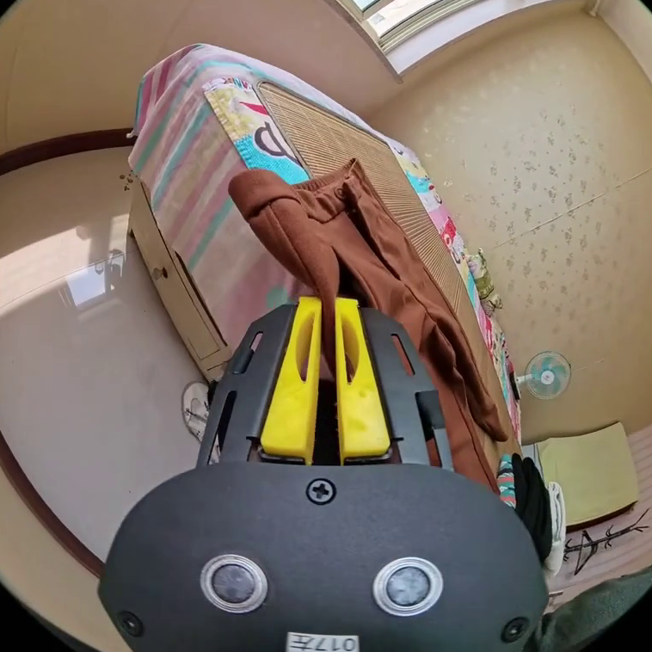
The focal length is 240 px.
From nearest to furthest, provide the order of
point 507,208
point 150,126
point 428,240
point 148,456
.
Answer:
point 150,126, point 148,456, point 428,240, point 507,208

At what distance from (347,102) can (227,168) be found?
1.781 metres

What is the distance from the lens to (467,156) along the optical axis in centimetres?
144.0

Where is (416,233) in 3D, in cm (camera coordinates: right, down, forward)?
(33.8, -33.8, 81.4)

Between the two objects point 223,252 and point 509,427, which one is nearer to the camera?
point 223,252

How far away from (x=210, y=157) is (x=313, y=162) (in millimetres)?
209

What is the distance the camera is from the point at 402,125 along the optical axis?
5.144 ft

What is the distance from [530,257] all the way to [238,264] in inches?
87.32

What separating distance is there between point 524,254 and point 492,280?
368 mm

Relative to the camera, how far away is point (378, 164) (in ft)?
2.551

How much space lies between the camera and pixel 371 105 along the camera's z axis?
1.437 m

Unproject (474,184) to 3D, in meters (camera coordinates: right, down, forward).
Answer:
(1.214, -1.126, 1.519)

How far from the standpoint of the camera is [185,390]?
0.749 metres

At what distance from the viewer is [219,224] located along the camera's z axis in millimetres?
345

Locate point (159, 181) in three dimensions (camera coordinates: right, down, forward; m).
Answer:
(-0.343, -0.282, 0.365)

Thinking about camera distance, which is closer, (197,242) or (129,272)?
(197,242)

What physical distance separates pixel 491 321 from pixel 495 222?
0.819 meters

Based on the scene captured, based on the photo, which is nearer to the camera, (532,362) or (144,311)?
(144,311)

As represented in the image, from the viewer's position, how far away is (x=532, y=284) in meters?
1.587

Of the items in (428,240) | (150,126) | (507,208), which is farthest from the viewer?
(507,208)

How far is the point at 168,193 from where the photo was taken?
14.51 inches

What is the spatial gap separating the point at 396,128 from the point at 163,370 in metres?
2.384

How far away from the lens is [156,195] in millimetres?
383
